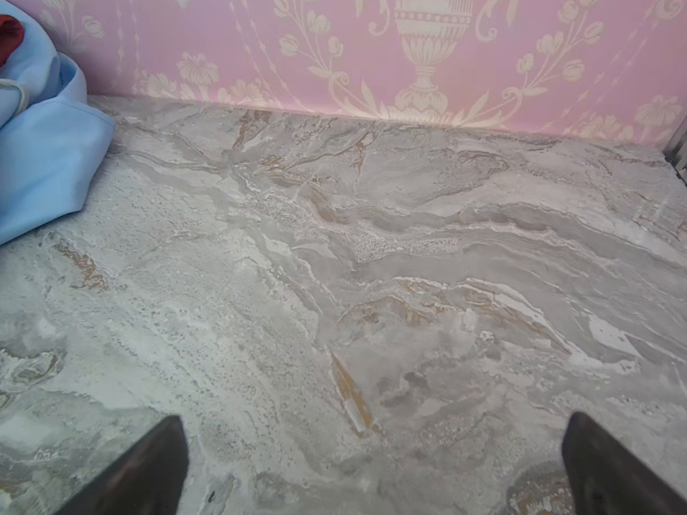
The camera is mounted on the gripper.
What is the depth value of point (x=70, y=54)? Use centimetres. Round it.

About 48 cm from the camera.

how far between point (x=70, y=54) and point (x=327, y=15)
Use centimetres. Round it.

Estimated: 33 cm.

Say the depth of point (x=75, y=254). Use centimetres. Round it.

Roughly 32 cm from the viewpoint.

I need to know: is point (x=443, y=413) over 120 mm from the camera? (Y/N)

Y

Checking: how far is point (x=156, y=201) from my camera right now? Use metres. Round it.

Roughly 0.35 m.

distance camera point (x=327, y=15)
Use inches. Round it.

It's roughly 15 in from the lens.

